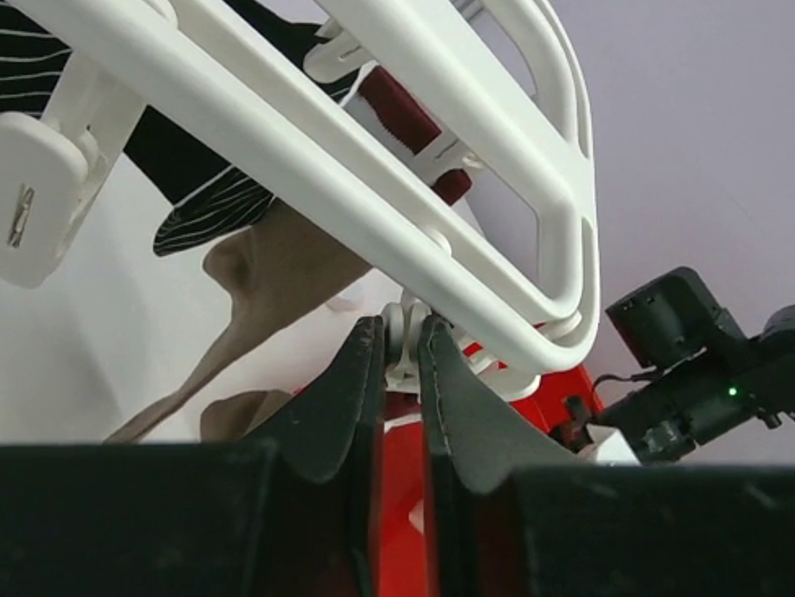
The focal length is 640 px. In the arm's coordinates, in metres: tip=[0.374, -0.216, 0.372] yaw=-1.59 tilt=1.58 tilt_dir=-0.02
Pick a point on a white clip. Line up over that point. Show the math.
White clip: pixel (48, 168)
Where the gripper would land: (401, 334)
Offset right in the picture ≈ -0.080 m
Offset up in the picture ≈ 0.013 m
Picture right, in the arm's axes = (cos(yaw), sin(yaw)) = (cos(-1.59), sin(-1.59)) = (-0.019, -1.000)
Picture up, in the arm's axes = (-sin(yaw), cos(yaw)) = (1.000, -0.019)
Move = offset right * picture right + offset up * picture up = -0.080 * (-0.019, -1.000) + 0.013 * (1.000, -0.019) = (0.015, 0.080) m
New position = tip + move = (0.374, -0.216) + (0.015, 0.080) = (0.389, -0.136) m
Length of the move = sqrt(0.015^2 + 0.080^2) = 0.081 m
Lined up before moving (within 0.02 m)? 0.081 >= 0.02, so no
